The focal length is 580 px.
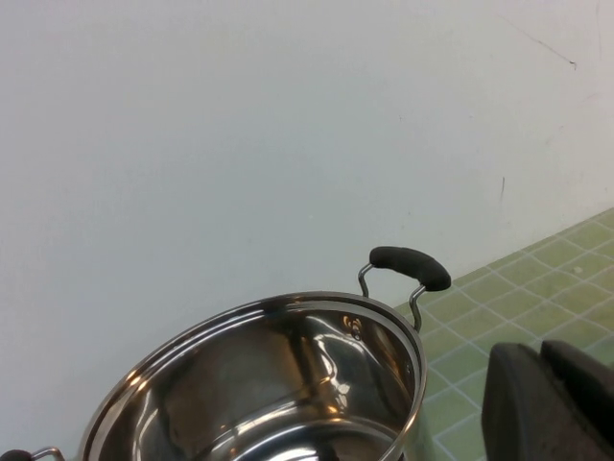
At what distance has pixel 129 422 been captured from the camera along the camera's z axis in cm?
41.4

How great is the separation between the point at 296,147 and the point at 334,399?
22.9 centimetres

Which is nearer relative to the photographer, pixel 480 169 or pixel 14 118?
pixel 14 118

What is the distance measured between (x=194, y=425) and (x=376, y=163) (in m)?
0.301

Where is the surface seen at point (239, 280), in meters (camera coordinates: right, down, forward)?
(-0.063, 0.042, 0.567)

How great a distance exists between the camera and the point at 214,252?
54.5 cm

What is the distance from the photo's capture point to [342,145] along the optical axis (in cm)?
55.9

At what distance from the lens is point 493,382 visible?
109mm

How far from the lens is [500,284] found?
2.172 feet

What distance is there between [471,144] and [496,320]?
7.36 inches

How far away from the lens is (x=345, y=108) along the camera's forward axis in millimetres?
547

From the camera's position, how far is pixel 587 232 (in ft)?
2.337

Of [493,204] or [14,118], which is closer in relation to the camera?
[14,118]

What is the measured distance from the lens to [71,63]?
17.43 inches

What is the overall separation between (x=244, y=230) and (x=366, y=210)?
5.21 inches

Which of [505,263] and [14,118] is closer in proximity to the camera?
[14,118]

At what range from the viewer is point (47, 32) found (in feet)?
1.405

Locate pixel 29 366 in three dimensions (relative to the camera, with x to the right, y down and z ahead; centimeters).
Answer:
(-24.1, 11.3, 51.4)

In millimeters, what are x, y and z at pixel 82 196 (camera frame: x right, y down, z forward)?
(-182, -35, 481)

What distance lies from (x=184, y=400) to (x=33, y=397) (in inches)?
6.64

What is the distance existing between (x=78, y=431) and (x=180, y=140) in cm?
29.5
